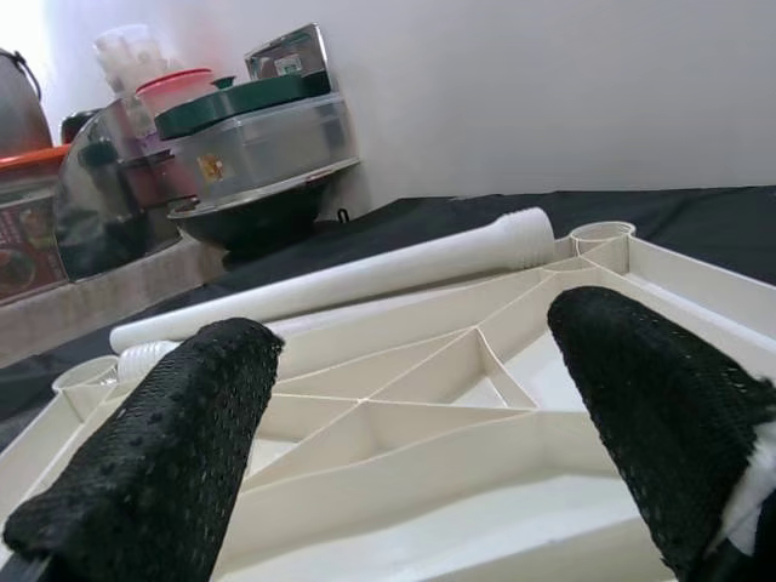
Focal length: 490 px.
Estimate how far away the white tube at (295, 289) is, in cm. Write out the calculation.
Real size ≈ 39.6 cm
Opposite edges: (113, 330), (552, 233)
Size in pixels = √((552 - 113)² + (330 - 233)²) = 450 px
Depth = focal length · real size / size in pixels = 490 · 39.6 / 450 = 43.1 cm
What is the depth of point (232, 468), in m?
0.08
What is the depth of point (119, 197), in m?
1.09
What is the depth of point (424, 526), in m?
0.20
